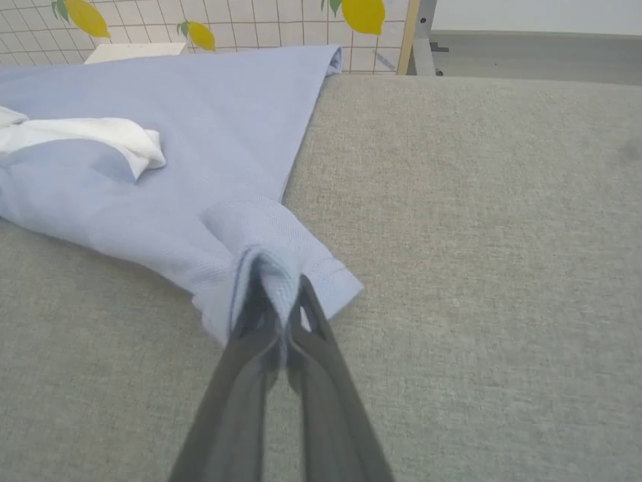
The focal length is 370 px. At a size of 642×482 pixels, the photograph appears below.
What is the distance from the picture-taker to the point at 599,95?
0.968ft

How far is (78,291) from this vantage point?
184 millimetres

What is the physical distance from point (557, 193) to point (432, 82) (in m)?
0.126

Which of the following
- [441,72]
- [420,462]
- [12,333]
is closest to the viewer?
[420,462]

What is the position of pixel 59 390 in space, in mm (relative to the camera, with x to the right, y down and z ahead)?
(-121, 70, 155)

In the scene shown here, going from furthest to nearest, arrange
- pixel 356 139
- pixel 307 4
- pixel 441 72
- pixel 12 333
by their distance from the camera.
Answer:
pixel 441 72 → pixel 307 4 → pixel 356 139 → pixel 12 333

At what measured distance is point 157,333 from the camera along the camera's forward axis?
0.567 feet

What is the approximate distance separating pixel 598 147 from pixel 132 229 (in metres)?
0.284

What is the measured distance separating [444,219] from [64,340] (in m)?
0.210

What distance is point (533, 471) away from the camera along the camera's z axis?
15.1cm

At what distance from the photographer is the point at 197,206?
0.210m

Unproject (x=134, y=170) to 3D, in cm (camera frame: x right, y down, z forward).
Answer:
(-11.4, -4.3, 21.6)

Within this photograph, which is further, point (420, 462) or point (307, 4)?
point (307, 4)

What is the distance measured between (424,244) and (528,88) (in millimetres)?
176

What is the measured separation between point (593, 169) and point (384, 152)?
124mm

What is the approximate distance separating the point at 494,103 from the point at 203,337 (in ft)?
0.836

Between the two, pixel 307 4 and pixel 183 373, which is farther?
pixel 307 4

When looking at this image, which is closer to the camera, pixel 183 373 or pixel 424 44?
pixel 183 373

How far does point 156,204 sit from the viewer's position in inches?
7.77

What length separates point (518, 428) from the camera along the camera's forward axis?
0.520 feet

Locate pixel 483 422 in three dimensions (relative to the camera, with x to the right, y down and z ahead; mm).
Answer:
(65, 74, 159)

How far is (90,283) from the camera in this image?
0.613ft

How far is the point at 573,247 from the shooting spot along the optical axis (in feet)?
0.690
